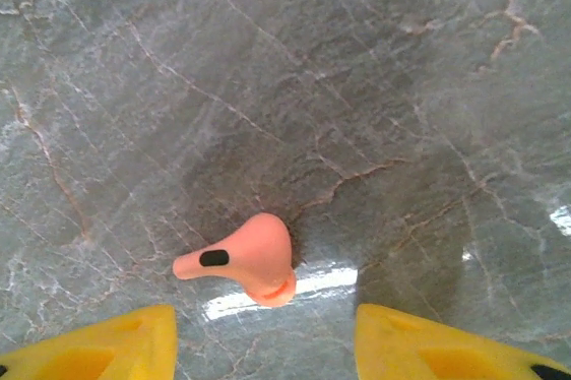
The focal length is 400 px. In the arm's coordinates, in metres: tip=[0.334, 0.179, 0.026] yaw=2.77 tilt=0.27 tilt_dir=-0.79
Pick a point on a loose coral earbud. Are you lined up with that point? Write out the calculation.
Loose coral earbud: at (245, 260)
Spot straight below the gripper: (270, 309)
Error right in the image ≈ -0.005 m
Error up in the image ≈ 0.017 m
Image right, in the arm's axes = (cos(yaw), sin(yaw)) = (cos(2.77), sin(2.77)) = (-0.932, 0.363)
Image up, in the arm's axes = (-sin(yaw), cos(yaw)) = (-0.363, -0.932)
Move = error right × image right + error up × image up = -0.005 × (-0.932, 0.363) + 0.017 × (-0.363, -0.932) = (-0.002, -0.018) m
Goal = tip + move = (0.334, 0.179) + (-0.002, -0.018) = (0.332, 0.161) m
Length of the move = √((-0.002)² + (-0.018)²) = 0.018 m
Lined up (within 0.02 m)? 0.018 < 0.02, so yes
